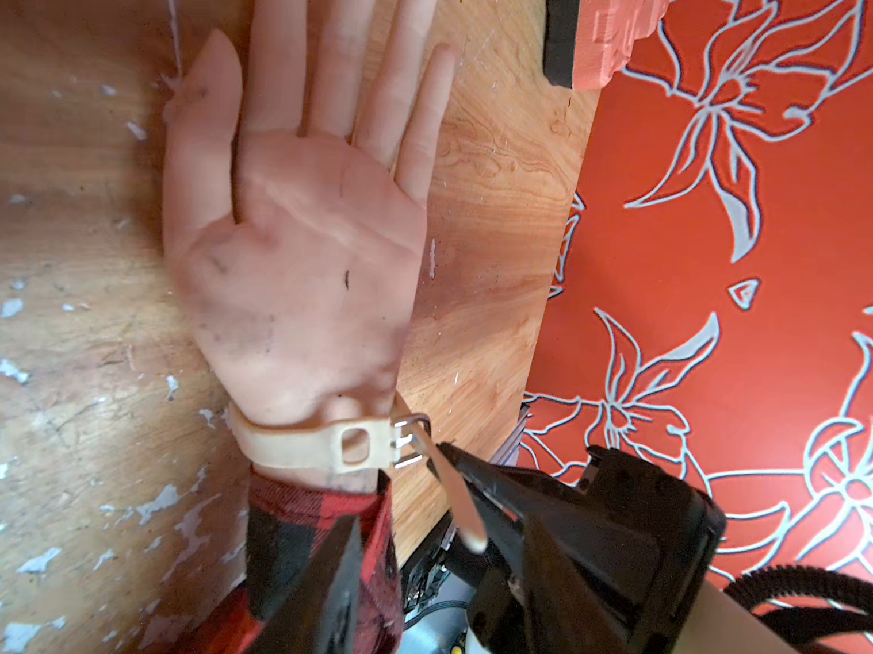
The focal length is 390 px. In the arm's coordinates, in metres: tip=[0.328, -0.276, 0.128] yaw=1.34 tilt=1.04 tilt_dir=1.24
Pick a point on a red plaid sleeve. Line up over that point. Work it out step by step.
Red plaid sleeve: pixel (291, 518)
Where the gripper would land: (242, 414)
Error right in the image ≈ -0.004 m
Error up in the image ≈ -0.036 m
Image right, in the arm's axes = (cos(yaw), sin(yaw)) = (cos(1.34), sin(1.34)) = (0.229, 0.973)
Image up, in the arm's axes = (-sin(yaw), cos(yaw)) = (-0.973, 0.229)
Move = error right * image right + error up * image up = -0.004 * (0.229, 0.973) + (-0.036) * (-0.973, 0.229) = (0.034, -0.012) m
Target = tip + move = (0.328, -0.276) + (0.034, -0.012) = (0.362, -0.288) m
Distance to move = sqrt(0.034^2 + (-0.012)^2) = 0.036 m
Lined up before the move (within 0.02 m)? 0.036 >= 0.02, so no
